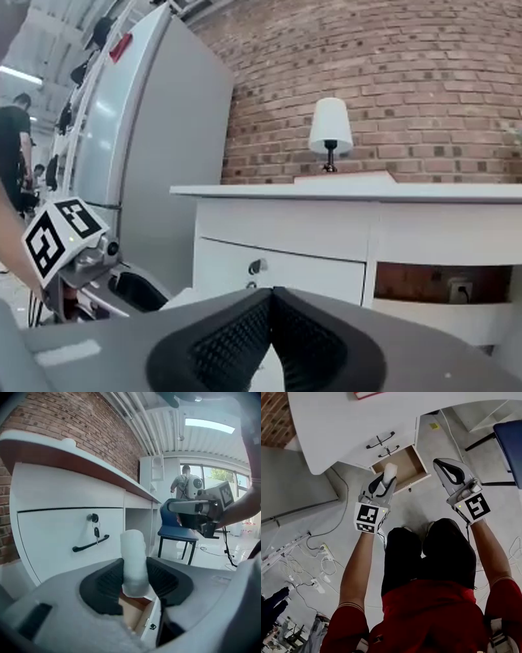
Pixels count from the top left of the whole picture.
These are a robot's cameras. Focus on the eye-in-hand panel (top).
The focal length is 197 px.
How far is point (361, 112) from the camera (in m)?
0.772
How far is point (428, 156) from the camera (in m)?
0.633
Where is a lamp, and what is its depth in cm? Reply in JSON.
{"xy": [329, 135], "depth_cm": 61.1}
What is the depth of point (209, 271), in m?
0.350
